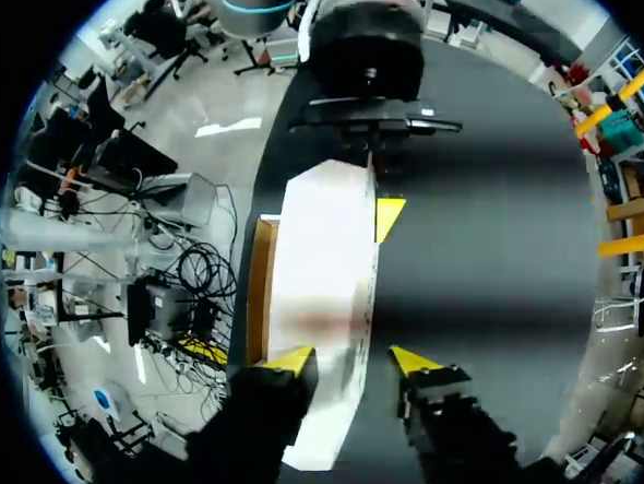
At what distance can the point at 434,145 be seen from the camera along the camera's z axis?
300 millimetres

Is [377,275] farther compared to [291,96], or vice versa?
[291,96]

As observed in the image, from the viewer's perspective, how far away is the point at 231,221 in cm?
105.5

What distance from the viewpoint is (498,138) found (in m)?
0.287

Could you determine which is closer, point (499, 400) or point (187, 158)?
point (499, 400)

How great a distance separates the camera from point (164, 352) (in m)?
1.094

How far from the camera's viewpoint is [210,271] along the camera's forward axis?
1009 mm

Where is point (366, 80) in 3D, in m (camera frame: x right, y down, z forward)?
(0.025, -0.108, 0.123)

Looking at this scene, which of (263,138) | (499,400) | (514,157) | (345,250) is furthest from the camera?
(263,138)

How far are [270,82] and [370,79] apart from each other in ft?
5.369

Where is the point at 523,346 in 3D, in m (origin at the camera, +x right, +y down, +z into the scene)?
(0.316, 0.162, 0.227)

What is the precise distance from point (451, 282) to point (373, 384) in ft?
0.572

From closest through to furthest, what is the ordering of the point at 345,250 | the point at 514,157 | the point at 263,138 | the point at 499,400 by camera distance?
the point at 345,250 < the point at 499,400 < the point at 514,157 < the point at 263,138

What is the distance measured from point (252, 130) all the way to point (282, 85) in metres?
0.412

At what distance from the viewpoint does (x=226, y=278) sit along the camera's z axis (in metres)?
1.007

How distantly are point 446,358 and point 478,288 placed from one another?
0.108m

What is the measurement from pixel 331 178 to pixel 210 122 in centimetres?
164.8

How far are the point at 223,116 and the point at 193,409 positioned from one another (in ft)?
6.541

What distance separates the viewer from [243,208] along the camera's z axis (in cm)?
105.8

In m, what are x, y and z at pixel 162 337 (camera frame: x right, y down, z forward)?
(-0.762, 0.411, 0.805)

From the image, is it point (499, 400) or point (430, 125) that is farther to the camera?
point (499, 400)

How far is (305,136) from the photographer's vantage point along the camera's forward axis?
332 mm

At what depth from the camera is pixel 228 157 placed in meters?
1.231
